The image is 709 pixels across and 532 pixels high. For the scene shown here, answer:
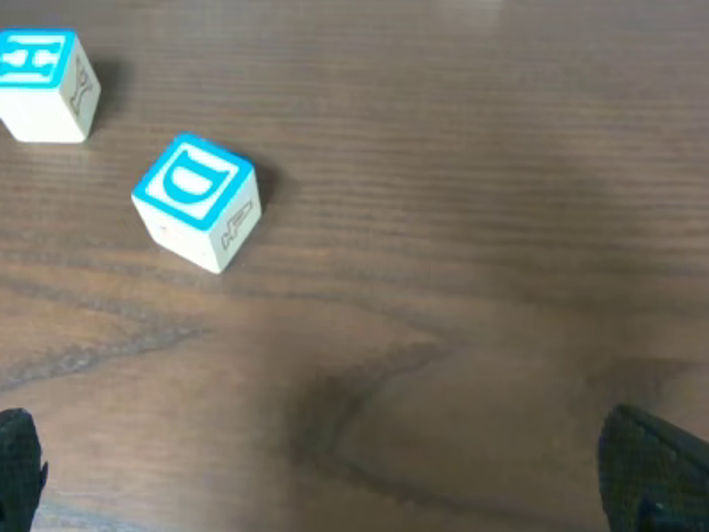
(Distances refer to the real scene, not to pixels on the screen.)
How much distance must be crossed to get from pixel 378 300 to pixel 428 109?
0.281ft

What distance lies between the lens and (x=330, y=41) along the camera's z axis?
0.806 feet

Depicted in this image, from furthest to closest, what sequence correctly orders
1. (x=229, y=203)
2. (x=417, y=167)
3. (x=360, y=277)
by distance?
1. (x=417, y=167)
2. (x=360, y=277)
3. (x=229, y=203)

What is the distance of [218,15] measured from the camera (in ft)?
0.822

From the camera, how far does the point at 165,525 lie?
162 millimetres

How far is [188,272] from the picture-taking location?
196mm

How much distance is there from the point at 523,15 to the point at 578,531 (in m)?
0.206

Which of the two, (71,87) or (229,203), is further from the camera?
(71,87)

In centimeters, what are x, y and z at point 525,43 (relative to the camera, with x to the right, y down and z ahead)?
(7.3, -9.6, 24.9)

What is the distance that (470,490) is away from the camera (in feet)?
0.559

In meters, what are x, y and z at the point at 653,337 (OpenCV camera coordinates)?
(0.096, 0.023, 0.193)

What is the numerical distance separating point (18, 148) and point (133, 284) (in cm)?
8.1

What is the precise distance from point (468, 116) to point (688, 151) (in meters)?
0.084

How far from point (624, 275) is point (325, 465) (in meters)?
0.119

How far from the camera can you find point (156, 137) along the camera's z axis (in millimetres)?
220

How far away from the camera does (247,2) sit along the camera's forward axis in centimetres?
25.4

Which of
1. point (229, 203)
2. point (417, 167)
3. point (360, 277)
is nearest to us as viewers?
point (229, 203)

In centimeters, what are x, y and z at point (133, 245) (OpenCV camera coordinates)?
(-7.9, -0.7, 19.9)

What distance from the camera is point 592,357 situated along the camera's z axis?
0.189 metres

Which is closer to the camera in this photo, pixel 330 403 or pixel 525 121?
pixel 330 403

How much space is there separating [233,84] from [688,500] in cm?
21.0

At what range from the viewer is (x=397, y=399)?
181 mm
